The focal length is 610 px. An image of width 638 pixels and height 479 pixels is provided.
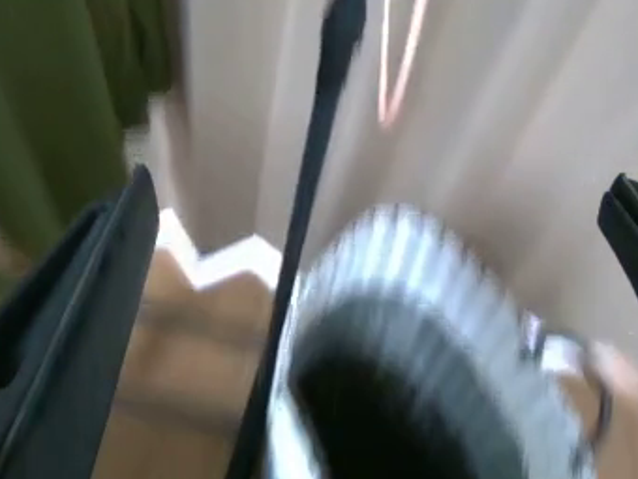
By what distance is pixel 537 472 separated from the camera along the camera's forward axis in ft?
2.40

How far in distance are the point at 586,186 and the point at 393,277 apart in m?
0.31

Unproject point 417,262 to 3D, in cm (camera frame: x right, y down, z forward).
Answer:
(13.7, 3.0, 85.1)

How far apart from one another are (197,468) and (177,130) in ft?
1.80

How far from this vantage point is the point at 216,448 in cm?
101.6

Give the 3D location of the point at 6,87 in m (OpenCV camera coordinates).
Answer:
(-0.279, -0.136, 0.545)

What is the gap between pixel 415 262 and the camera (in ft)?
2.79

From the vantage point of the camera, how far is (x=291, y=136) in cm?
94.9

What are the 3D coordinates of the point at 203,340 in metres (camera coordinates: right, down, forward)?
(-0.206, 0.179, 1.100)

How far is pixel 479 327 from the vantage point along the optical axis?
811 mm

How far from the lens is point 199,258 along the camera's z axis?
117.1 cm

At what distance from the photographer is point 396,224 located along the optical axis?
819 millimetres

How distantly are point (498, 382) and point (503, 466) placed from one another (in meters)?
0.12

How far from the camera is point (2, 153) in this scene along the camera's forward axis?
22.05 inches

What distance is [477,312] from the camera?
808 millimetres
